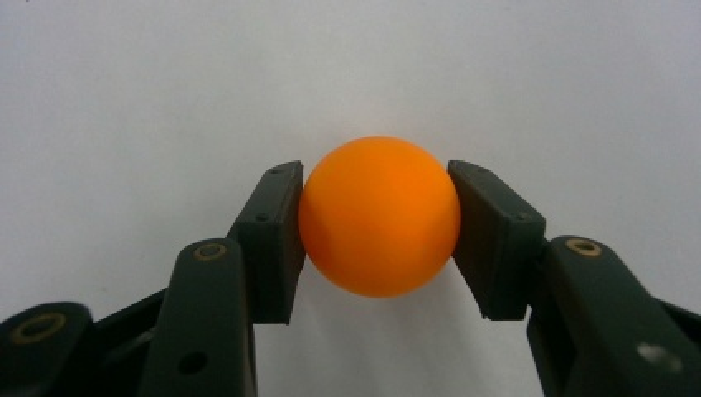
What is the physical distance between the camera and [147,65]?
13.1cm

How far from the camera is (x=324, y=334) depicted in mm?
123

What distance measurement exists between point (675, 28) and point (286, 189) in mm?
150

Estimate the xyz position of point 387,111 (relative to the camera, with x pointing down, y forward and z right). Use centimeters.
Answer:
(-3.1, 12.8, 1.4)

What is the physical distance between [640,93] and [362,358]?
136mm

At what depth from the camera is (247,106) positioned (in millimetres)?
129

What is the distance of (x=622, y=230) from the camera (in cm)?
12.4

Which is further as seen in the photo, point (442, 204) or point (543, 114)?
point (543, 114)

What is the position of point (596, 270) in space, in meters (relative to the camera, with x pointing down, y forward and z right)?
(0.013, 0.066, 0.046)

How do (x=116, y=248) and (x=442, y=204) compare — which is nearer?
(x=442, y=204)

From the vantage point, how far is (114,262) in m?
0.126

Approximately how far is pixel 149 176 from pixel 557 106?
14.8 cm

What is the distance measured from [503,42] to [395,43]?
0.039m

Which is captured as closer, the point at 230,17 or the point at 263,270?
the point at 263,270

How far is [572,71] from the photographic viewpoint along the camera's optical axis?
128 millimetres

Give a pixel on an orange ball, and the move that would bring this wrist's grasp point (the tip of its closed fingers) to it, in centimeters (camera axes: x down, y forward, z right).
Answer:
(377, 215), offset (-0.4, -2.8, -0.2)

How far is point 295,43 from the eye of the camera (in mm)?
131

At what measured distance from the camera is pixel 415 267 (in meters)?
0.086
